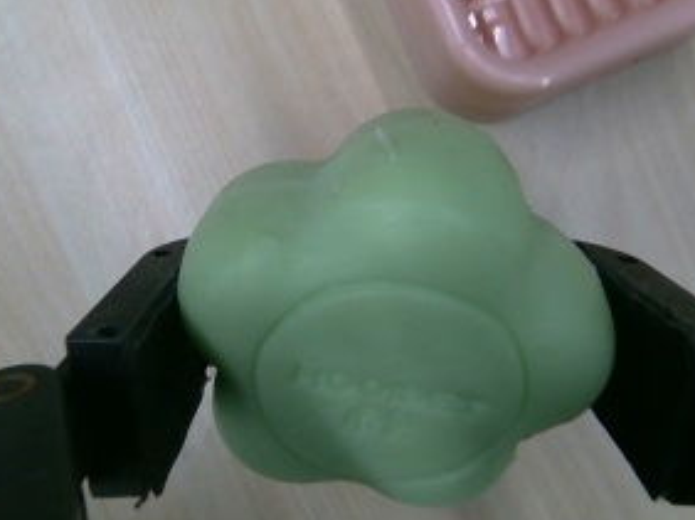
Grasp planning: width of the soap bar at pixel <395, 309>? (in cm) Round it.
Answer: ~6 centimeters
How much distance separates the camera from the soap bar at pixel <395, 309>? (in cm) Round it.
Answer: ~6 centimeters
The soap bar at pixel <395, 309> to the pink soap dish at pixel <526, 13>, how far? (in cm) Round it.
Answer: ~10 centimeters
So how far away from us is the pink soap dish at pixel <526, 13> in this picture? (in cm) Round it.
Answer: ~13 centimeters
